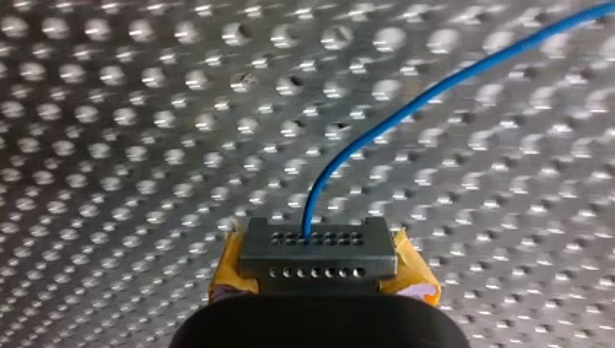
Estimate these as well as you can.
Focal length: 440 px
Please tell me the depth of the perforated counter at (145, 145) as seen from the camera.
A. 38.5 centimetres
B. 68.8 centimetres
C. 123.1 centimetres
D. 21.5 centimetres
D. 21.5 centimetres
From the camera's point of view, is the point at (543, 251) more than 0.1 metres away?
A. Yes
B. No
A. Yes
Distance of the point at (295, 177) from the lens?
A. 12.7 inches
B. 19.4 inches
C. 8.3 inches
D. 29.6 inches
C. 8.3 inches
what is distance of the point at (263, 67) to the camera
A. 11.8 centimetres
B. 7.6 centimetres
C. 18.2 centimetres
C. 18.2 centimetres
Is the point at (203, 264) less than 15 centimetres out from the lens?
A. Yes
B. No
B. No
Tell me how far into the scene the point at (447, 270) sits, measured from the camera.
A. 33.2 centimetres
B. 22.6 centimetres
B. 22.6 centimetres
